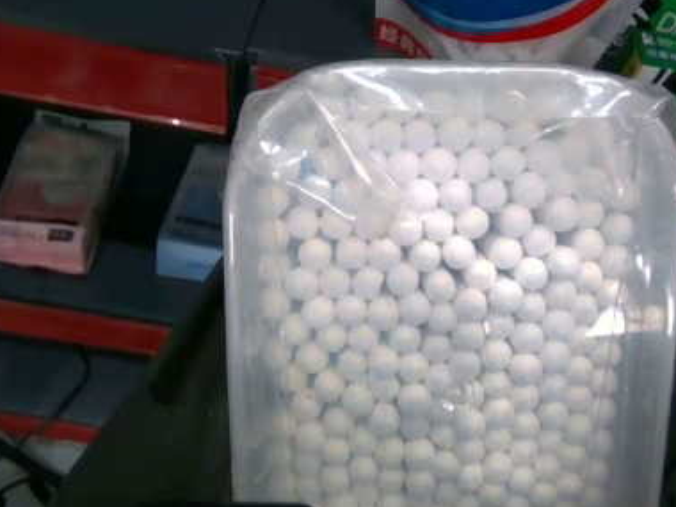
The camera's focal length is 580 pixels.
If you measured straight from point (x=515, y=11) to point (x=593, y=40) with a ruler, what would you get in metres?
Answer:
Roughly 0.05m
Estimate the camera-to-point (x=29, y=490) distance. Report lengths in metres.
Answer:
Roughly 1.04m
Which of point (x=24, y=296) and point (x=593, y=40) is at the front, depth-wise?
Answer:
Point (x=593, y=40)
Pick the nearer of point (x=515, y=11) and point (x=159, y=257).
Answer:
Point (x=515, y=11)
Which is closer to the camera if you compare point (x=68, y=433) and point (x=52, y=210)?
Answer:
Point (x=52, y=210)
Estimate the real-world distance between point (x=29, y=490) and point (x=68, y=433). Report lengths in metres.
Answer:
Roughly 0.12m
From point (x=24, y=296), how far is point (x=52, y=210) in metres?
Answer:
Roughly 0.10m
